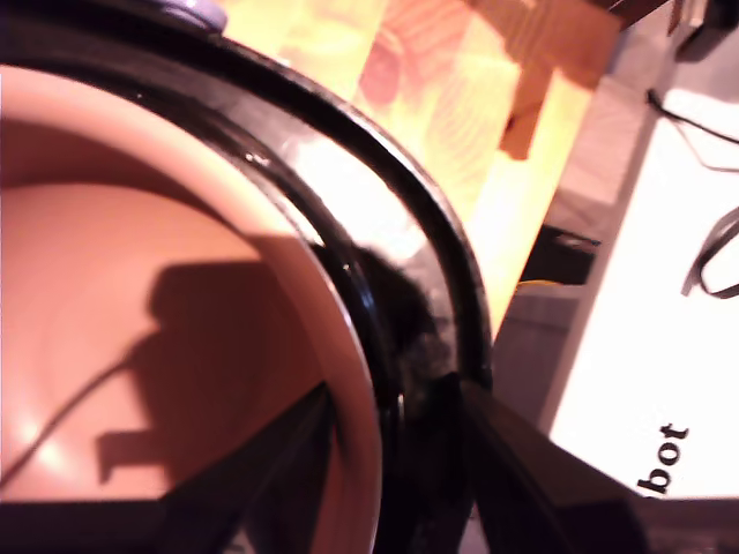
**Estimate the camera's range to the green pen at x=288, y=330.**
No green pen in view.

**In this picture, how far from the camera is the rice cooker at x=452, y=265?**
Rice cooker not visible.

**For this image, is the pot at x=174, y=345 less than 0.06 m away from the camera? (yes/no)**
No.

